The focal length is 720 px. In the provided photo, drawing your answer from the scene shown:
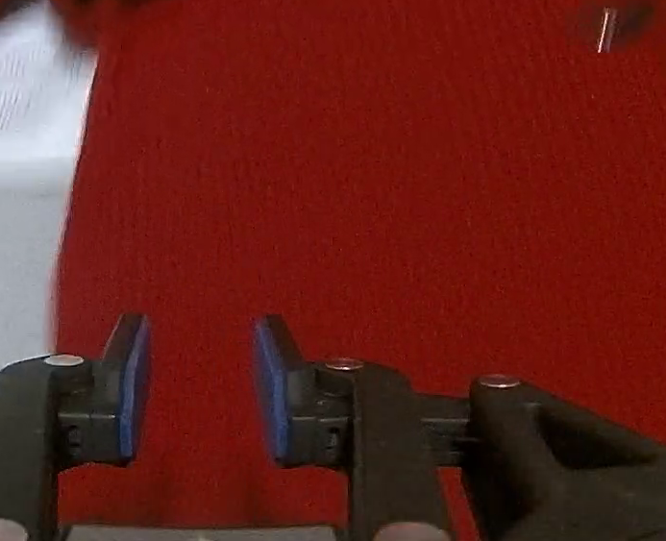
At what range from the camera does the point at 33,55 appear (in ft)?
1.034

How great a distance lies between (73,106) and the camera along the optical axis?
304 mm

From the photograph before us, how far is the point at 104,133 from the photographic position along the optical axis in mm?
290

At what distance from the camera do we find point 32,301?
259 millimetres

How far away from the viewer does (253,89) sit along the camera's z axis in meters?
0.306

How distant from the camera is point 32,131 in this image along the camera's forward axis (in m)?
0.295

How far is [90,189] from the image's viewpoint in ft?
0.909

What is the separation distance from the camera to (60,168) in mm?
289

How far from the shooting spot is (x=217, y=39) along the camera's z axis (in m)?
0.319
